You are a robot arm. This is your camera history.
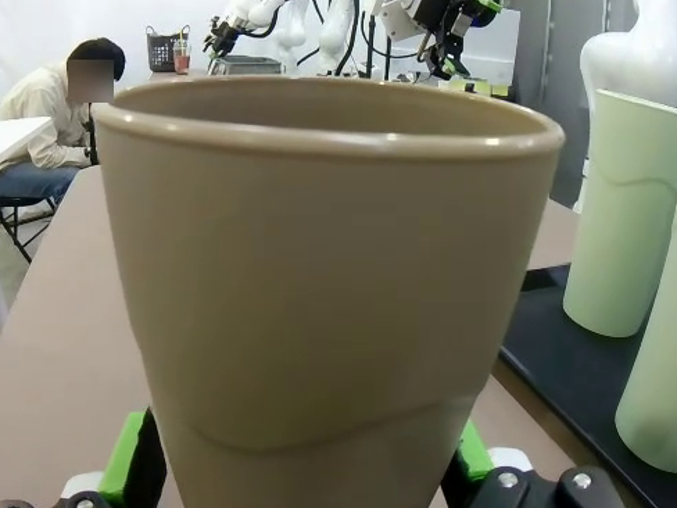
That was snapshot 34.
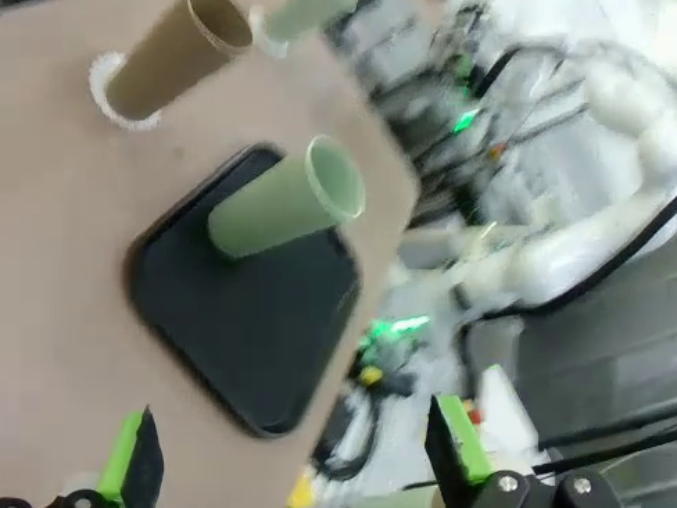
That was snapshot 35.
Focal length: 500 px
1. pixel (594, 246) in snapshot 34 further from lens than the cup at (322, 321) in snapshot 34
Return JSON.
{"result": true}
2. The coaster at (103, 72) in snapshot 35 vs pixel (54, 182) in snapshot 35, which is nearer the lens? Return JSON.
{"result": "pixel (54, 182) in snapshot 35"}
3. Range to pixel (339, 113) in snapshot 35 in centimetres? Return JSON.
{"result_cm": 90.6}
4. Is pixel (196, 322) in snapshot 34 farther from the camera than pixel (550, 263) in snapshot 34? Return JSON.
{"result": false}
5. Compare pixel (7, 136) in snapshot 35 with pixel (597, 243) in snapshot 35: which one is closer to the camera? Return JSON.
{"result": "pixel (7, 136) in snapshot 35"}
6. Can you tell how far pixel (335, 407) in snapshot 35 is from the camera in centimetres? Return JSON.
{"result_cm": 82.1}
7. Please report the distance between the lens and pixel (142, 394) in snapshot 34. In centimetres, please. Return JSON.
{"result_cm": 23.1}
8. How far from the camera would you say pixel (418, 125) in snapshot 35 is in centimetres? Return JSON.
{"result_cm": 258.9}
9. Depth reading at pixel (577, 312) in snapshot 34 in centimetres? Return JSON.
{"result_cm": 32.4}
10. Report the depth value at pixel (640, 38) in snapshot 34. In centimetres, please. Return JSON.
{"result_cm": 58.3}
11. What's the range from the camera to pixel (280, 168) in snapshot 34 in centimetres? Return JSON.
{"result_cm": 5.0}
